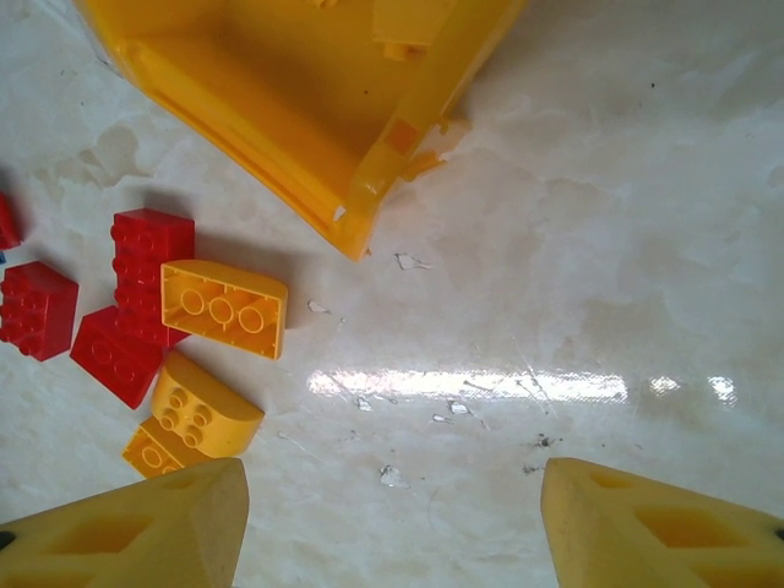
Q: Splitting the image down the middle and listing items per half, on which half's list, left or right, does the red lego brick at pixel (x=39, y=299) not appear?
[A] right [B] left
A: A
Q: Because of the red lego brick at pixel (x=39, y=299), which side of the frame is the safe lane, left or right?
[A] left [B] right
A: B
